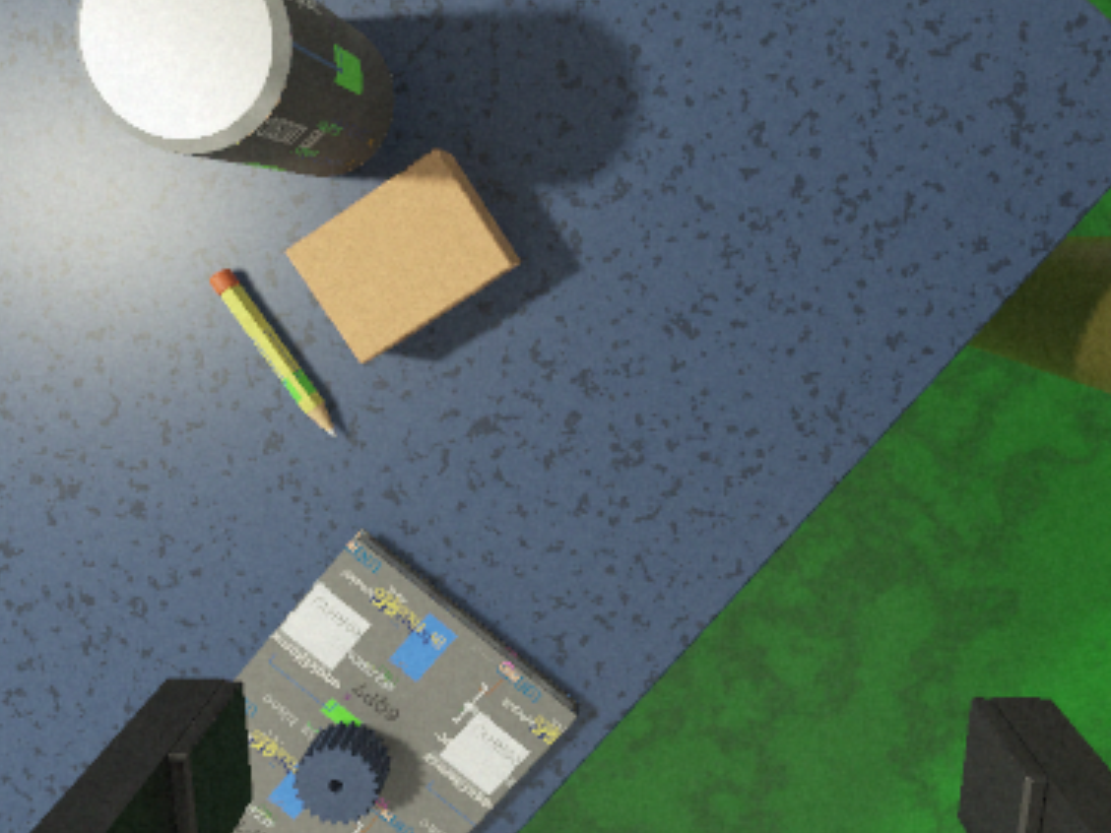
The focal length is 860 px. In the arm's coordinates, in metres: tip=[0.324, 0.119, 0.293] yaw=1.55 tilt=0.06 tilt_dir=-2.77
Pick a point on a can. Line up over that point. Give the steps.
Can: at (228, 57)
Spot straight below the gripper: (623, 374)
Offset right in the picture ≈ -0.117 m
Offset up in the picture ≈ 0.114 m
Picture right, in the arm's axes = (cos(yaw), sin(yaw)) = (cos(1.55), sin(1.55)) = (0.021, 1.000)
Picture up, in the arm's axes = (-sin(yaw), cos(yaw)) = (-1.000, 0.021)
Move = offset right · picture right + offset up · picture up = -0.117 · (0.021, 1.000) + 0.114 · (-1.000, 0.021) = (-0.116, -0.115) m
Goal = tip + move = (0.324, 0.119) + (-0.116, -0.115) = (0.208, 0.004) m
Distance to move = √((-0.116)² + (-0.115)²) = 0.163 m
Lined up before the move (within 0.02 m)? 0.163 ≥ 0.02, so no
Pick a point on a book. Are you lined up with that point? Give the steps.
Book: at (429, 722)
Spot straight below the gripper: (623, 374)
Offset right in the picture ≈ -0.088 m
Offset up in the picture ≈ -0.165 m
Picture right, in the arm's axes = (cos(yaw), sin(yaw)) = (cos(1.55), sin(1.55)) = (0.021, 1.000)
Picture up, in the arm's axes = (-sin(yaw), cos(yaw)) = (-1.000, 0.021)
Move = offset right · picture right + offset up · picture up = -0.088 · (0.021, 1.000) + (-0.165) · (-1.000, 0.021) = (0.163, -0.091) m
Goal = tip + move = (0.324, 0.119) + (0.163, -0.091) = (0.487, 0.028) m
Distance to move = √(0.163² + (-0.091)²) = 0.187 m
Lined up (within 0.02 m)? 0.187 ≥ 0.02, so no
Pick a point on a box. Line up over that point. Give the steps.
Box: at (403, 255)
Spot straight below the gripper: (623, 374)
Offset right in the picture ≈ -0.090 m
Offset up in the picture ≈ 0.053 m
Picture right, in the arm's axes = (cos(yaw), sin(yaw)) = (cos(1.55), sin(1.55)) = (0.021, 1.000)
Picture up, in the arm's axes = (-sin(yaw), cos(yaw)) = (-1.000, 0.021)
Move = offset right · picture right + offset up · picture up = -0.090 · (0.021, 1.000) + 0.053 · (-1.000, 0.021) = (-0.055, -0.089) m
Goal = tip + move = (0.324, 0.119) + (-0.055, -0.089) = (0.269, 0.030) m
Distance to move = √((-0.055)² + (-0.089)²) = 0.105 m
Lined up before the move (within 0.02 m)? 0.105 ≥ 0.02, so no
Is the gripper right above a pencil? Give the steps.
Pencil: at (270, 347)
Spot straight below the gripper: (623, 374)
Offset right in the picture ≈ -0.156 m
Offset up in the picture ≈ 0.011 m
Picture right, in the arm's axes = (cos(yaw), sin(yaw)) = (cos(1.55), sin(1.55)) = (0.021, 1.000)
Picture up, in the arm's axes = (-sin(yaw), cos(yaw)) = (-1.000, 0.021)
Move = offset right · picture right + offset up · picture up = -0.156 · (0.021, 1.000) + 0.011 · (-1.000, 0.021) = (-0.014, -0.156) m
Goal = tip + move = (0.324, 0.119) + (-0.014, -0.156) = (0.310, -0.037) m
Distance to move = √((-0.014)² + (-0.156)²) = 0.157 m
Lined up (within 0.02 m)? 0.157 ≥ 0.02, so no
